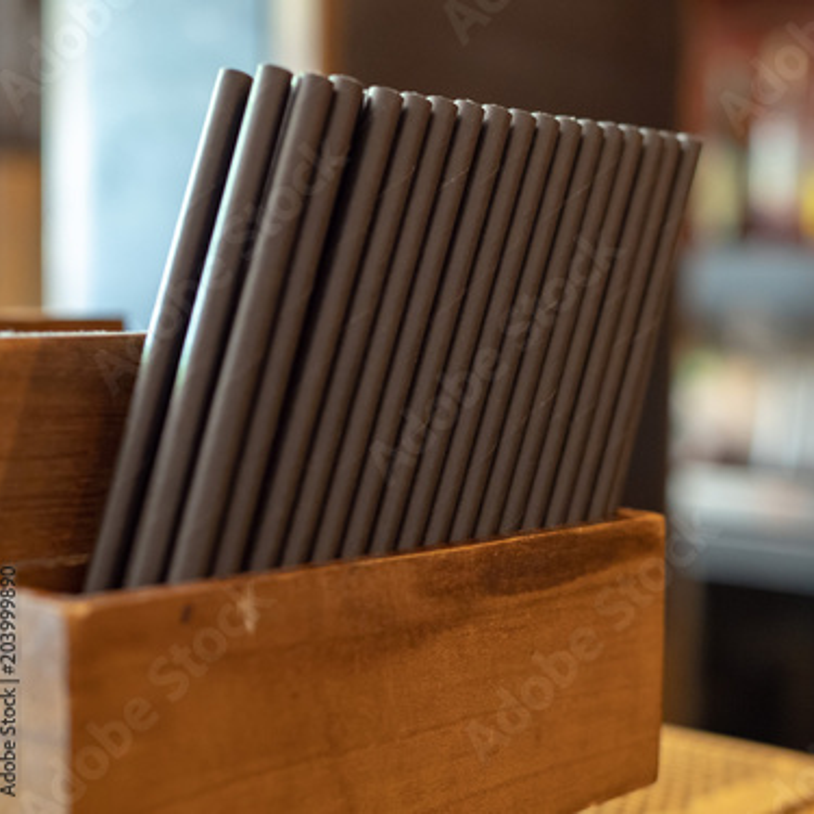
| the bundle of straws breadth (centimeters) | 12 |
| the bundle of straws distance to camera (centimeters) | 46 |
